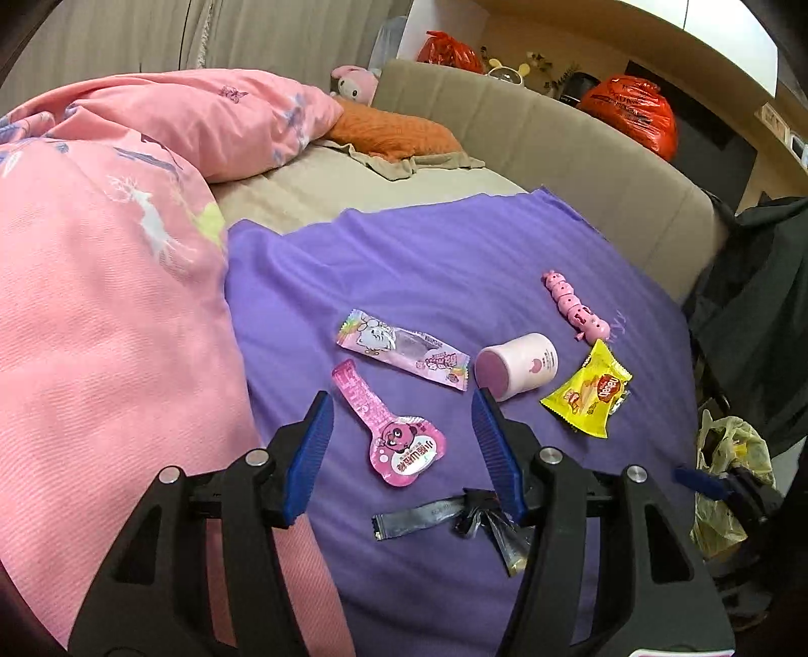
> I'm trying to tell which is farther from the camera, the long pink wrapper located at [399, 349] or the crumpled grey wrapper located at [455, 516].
long pink wrapper
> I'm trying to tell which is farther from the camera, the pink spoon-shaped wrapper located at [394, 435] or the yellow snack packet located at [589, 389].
yellow snack packet
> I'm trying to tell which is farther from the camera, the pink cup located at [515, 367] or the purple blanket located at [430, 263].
purple blanket
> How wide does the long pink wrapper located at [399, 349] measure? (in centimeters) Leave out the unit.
3.4
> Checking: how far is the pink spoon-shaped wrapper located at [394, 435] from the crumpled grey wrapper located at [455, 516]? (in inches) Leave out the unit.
2.7
